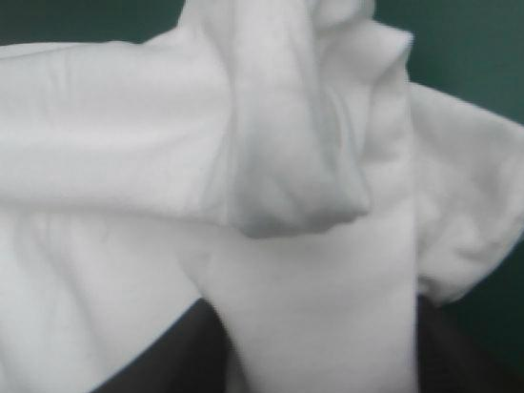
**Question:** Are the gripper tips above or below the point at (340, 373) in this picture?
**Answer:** above

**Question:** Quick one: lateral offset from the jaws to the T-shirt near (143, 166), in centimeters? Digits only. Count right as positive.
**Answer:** -4.4

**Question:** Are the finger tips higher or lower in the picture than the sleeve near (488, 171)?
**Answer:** lower

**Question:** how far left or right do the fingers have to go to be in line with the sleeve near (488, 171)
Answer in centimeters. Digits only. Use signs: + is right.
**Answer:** 4.2

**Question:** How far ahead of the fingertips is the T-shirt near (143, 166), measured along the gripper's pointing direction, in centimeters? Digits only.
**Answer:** 1.8

